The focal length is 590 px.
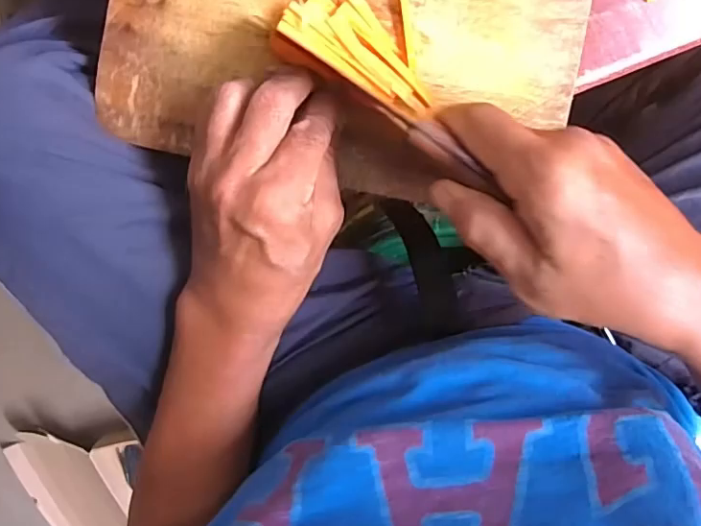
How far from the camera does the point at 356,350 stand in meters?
0.40

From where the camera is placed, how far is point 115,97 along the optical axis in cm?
33.8

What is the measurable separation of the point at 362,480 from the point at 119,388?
19.5 cm

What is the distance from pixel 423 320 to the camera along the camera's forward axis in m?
0.39

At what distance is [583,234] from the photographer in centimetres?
22.6

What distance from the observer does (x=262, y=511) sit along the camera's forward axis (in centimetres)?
26.7

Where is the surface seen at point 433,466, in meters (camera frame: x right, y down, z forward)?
(0.039, 0.098, 0.268)

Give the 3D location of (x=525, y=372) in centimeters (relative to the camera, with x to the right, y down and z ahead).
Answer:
(9.6, 6.2, 31.1)

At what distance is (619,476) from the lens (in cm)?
23.3

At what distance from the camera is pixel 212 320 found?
0.32 meters

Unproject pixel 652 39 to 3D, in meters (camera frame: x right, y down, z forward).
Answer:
(0.211, -0.151, 0.349)

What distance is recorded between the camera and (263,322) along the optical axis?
0.32m

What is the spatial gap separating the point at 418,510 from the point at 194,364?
15.6cm

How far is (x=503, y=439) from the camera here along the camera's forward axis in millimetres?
266
